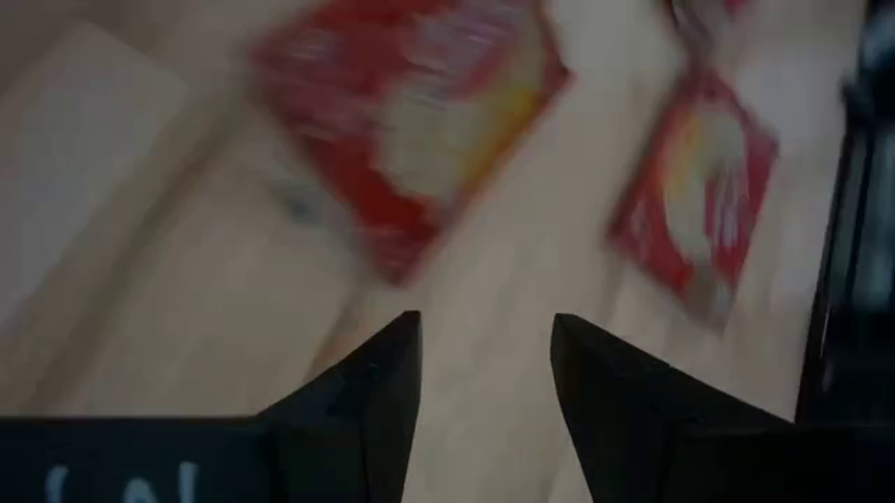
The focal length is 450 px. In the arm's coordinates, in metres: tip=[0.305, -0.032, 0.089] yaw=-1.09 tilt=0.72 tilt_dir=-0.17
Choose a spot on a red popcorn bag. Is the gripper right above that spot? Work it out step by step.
Red popcorn bag: pixel (691, 203)
Where the gripper would land: (370, 342)
Error right in the picture ≈ 0.201 m
Error up in the picture ≈ 0.086 m
Picture right, in the arm's axes = (cos(yaw), sin(yaw)) = (cos(-1.09), sin(-1.09)) = (0.462, -0.887)
Picture up, in the arm's axes = (-sin(yaw), cos(yaw)) = (0.887, 0.462)
Move = error right × picture right + error up × picture up = 0.201 × (0.462, -0.887) + 0.086 × (0.887, 0.462) = (0.169, -0.139) m
New position = tip + move = (0.305, -0.032) + (0.169, -0.139) = (0.474, -0.171) m
Length of the move = √(0.169² + (-0.139)²) = 0.219 m
Lined up (within 0.02 m)? 0.219 ≥ 0.02, so no
